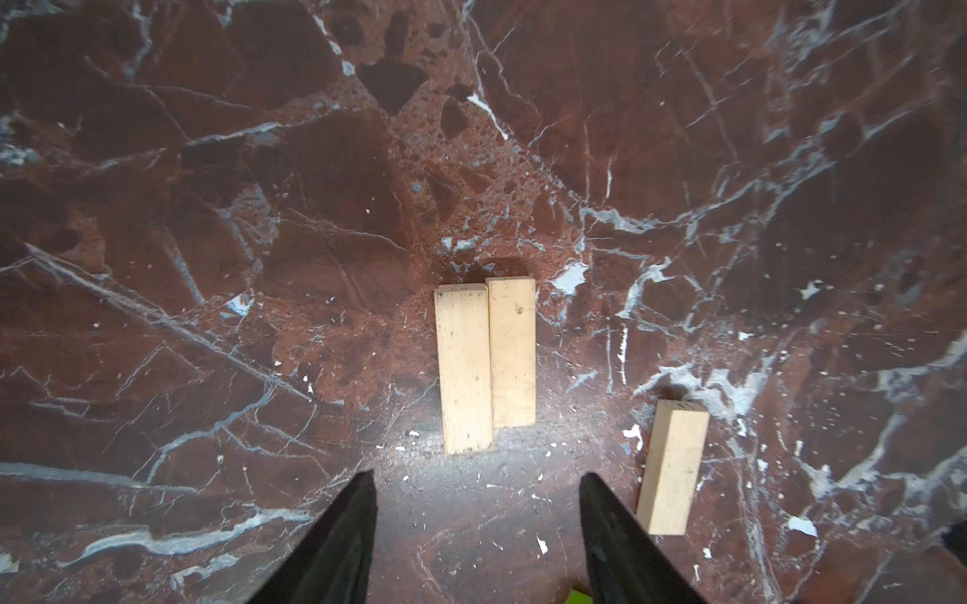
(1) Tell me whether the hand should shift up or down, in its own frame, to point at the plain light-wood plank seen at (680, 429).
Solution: down
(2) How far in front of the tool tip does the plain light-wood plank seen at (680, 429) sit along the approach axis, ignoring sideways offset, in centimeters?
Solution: 8.4
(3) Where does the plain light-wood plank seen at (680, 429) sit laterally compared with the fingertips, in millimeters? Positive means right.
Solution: 118
